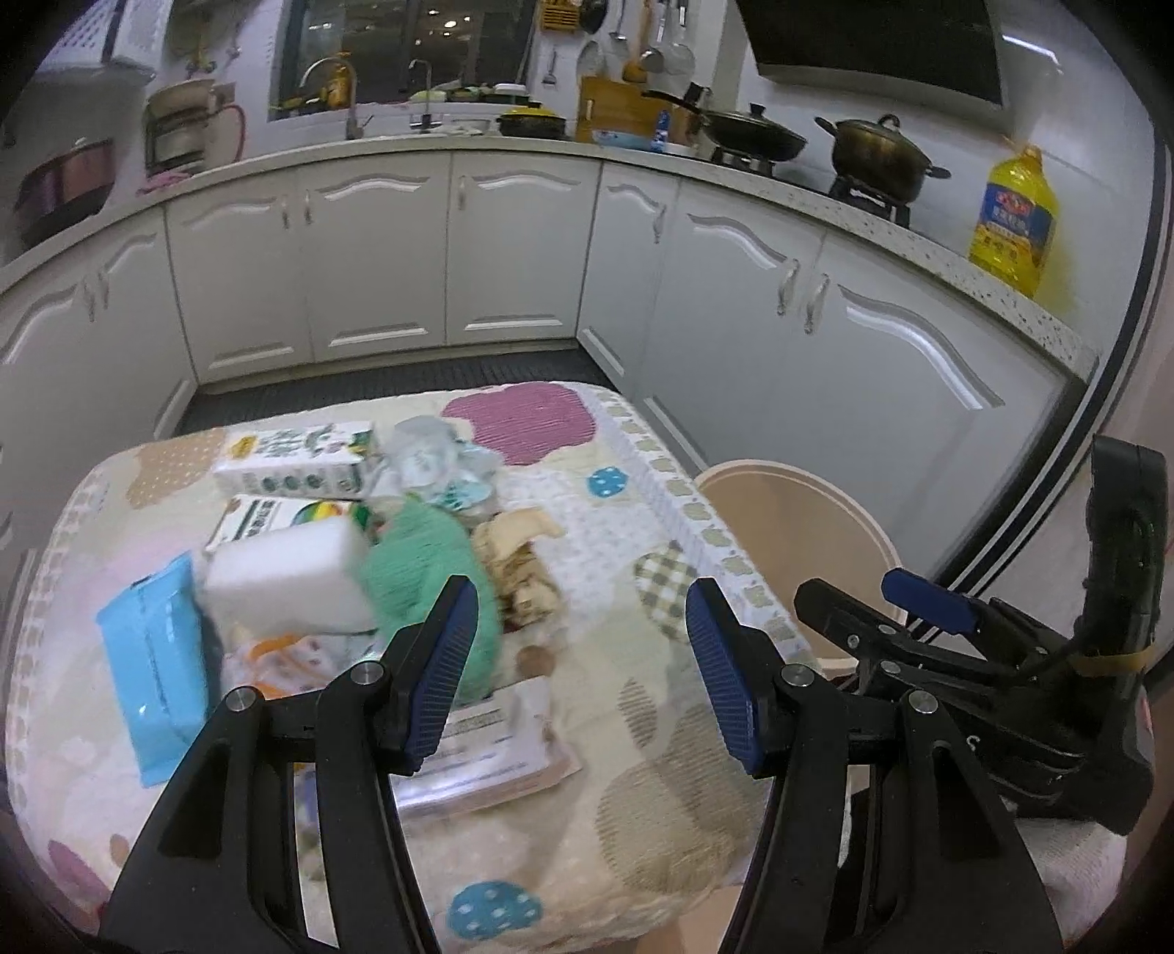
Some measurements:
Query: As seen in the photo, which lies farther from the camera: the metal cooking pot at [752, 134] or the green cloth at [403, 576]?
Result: The metal cooking pot, it's more distant.
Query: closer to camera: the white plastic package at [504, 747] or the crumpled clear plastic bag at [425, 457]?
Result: The white plastic package is nearer the lens.
